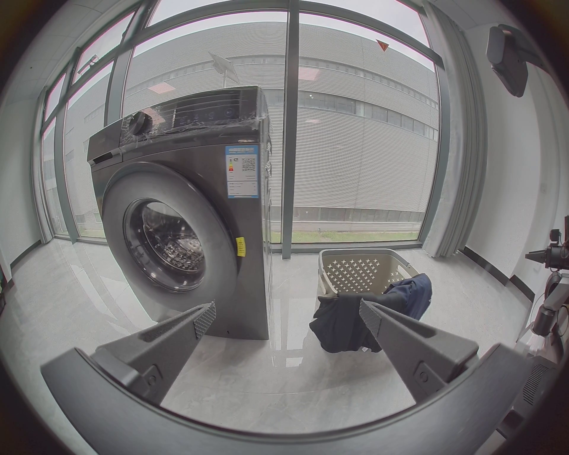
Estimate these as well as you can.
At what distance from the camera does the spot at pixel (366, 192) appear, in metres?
~1.140 metres.
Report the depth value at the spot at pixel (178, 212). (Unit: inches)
~12.3 inches.
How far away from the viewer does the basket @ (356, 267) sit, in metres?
~0.643 metres.
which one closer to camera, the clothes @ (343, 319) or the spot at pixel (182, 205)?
The spot at pixel (182, 205).
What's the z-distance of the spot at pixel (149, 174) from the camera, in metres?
~0.266 metres.
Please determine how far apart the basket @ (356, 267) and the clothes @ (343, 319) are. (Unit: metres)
~0.325 metres.
